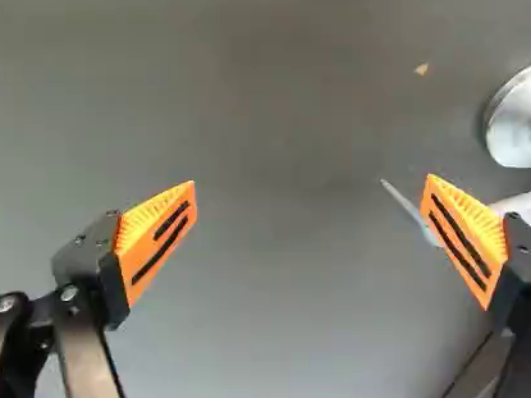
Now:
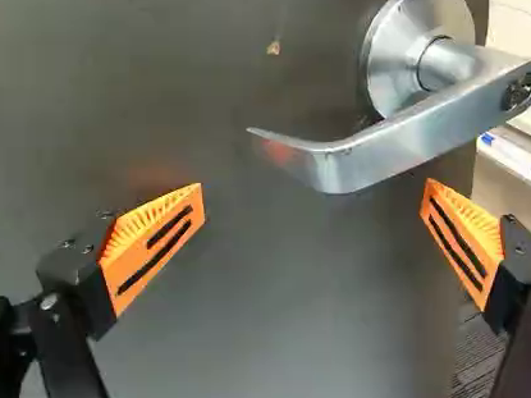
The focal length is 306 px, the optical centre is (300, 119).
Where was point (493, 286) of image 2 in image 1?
on the gripper
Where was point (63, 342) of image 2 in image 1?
on the gripper
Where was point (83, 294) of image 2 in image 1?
on the gripper
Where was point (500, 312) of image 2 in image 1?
on the gripper
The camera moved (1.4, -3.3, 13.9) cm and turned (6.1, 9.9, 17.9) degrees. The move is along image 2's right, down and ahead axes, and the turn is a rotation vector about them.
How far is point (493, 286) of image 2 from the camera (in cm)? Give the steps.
In image 1: it moves with the camera, so can't triangulate
Depth by eye ≈ 11.6 cm
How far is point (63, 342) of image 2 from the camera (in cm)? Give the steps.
In image 1: it moves with the camera, so can't triangulate
Depth by eye ≈ 8.5 cm
